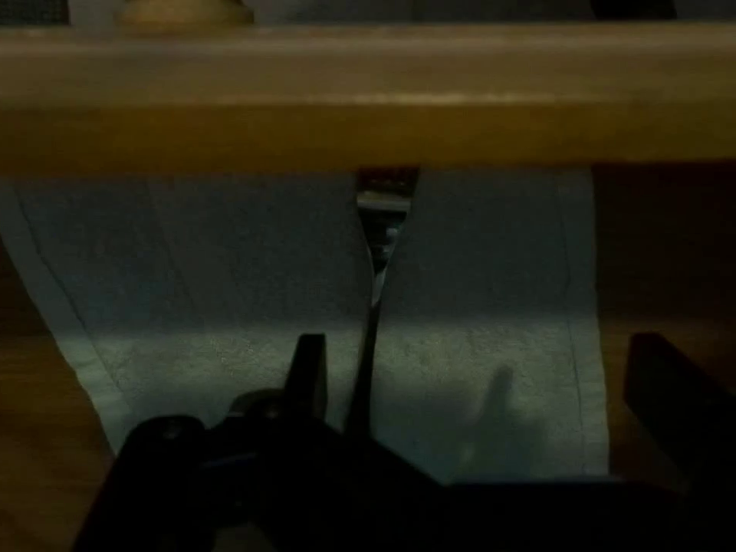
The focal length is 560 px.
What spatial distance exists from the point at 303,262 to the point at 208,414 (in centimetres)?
8.9

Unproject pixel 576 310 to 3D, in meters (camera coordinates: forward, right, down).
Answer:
(0.247, 0.092, 0.015)

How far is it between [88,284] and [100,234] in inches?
0.94

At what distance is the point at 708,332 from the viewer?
25.6 centimetres

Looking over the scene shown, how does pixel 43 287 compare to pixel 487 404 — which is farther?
pixel 487 404

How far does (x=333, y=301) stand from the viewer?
0.791ft

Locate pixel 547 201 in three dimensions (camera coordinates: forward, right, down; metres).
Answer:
(0.225, 0.072, -0.030)

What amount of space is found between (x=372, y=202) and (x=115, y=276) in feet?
0.367

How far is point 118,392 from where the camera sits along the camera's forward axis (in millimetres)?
257

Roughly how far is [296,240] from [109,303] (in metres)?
0.086

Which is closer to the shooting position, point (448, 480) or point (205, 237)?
point (205, 237)

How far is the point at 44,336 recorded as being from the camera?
0.246 meters

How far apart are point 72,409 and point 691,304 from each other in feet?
0.939

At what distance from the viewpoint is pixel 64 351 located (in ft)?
0.816

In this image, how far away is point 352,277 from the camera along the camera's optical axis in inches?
9.32

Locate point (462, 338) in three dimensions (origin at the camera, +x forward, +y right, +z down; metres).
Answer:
(0.251, 0.042, 0.028)

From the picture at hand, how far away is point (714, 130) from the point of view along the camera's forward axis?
0.299 ft

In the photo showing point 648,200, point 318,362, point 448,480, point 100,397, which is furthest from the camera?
point 448,480

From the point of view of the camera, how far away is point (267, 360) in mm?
252

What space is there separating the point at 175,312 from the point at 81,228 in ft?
0.163

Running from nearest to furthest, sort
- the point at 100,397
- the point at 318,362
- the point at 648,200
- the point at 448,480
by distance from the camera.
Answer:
the point at 318,362 < the point at 648,200 < the point at 100,397 < the point at 448,480

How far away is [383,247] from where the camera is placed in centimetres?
22.8

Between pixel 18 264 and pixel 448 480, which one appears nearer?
pixel 18 264
